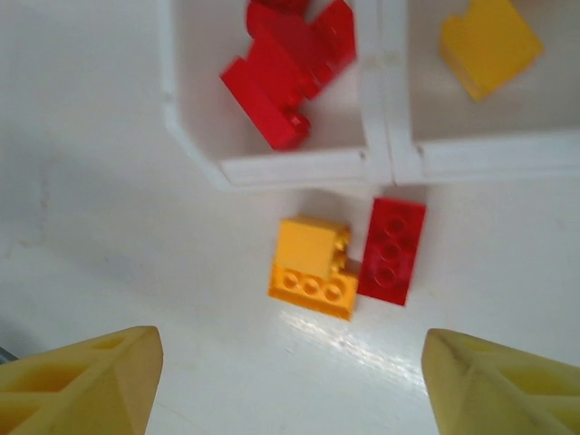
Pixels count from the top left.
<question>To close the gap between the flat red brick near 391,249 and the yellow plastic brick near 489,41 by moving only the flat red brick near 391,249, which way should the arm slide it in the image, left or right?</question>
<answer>right</answer>
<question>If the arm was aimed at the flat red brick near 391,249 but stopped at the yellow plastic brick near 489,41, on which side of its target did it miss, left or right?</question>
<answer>right</answer>
